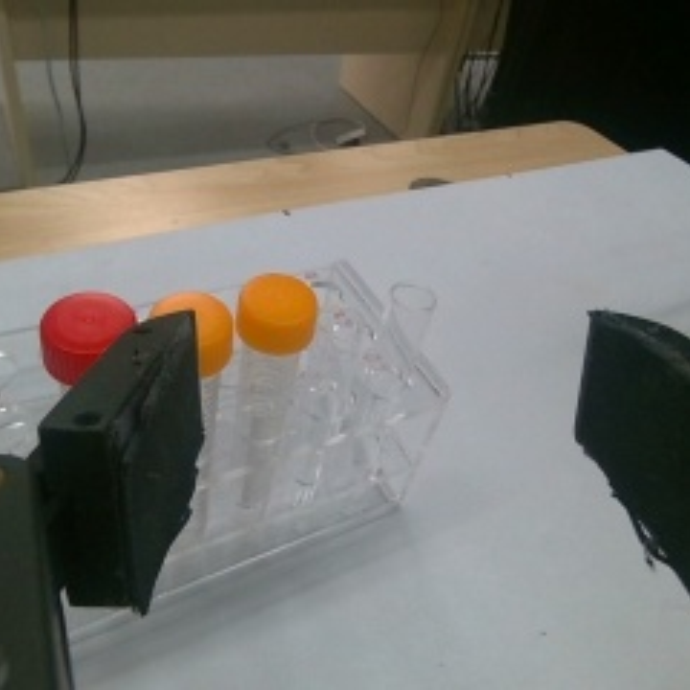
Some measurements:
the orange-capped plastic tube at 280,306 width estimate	2 centimetres
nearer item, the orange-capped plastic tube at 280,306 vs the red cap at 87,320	The red cap
